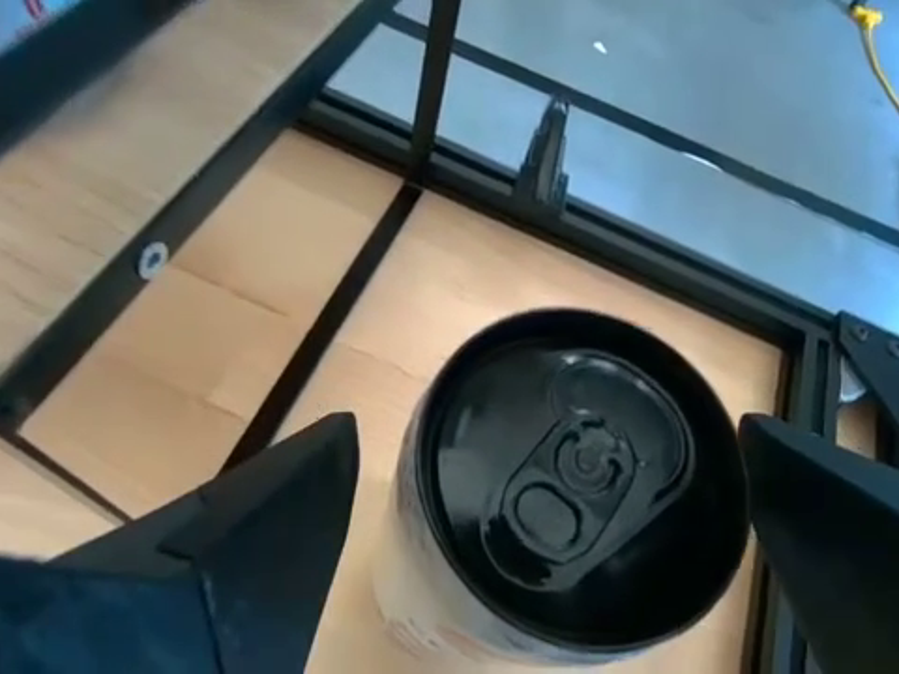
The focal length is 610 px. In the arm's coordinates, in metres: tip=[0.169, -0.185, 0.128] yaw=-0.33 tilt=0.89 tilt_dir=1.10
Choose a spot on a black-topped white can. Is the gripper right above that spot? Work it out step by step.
Black-topped white can: at (583, 467)
Where the gripper would land: (554, 436)
Error right in the image ≈ 0.002 m
Error up in the image ≈ -0.009 m
Image right, in the arm's axes = (cos(yaw), sin(yaw)) = (cos(-0.33), sin(-0.33)) = (0.946, -0.324)
Image up, in the arm's axes = (-sin(yaw), cos(yaw)) = (0.324, 0.946)
Move = error right * image right + error up * image up = 0.002 * (0.946, -0.324) + (-0.009) * (0.324, 0.946) = (-0.001, -0.009) m
New position = tip + move = (0.169, -0.185) + (-0.001, -0.009) = (0.168, -0.194) m
Distance to move = sqrt((-0.001)^2 + (-0.009)^2) = 0.009 m
Lined up (within 0.02 m)? 0.009 < 0.02, so yes
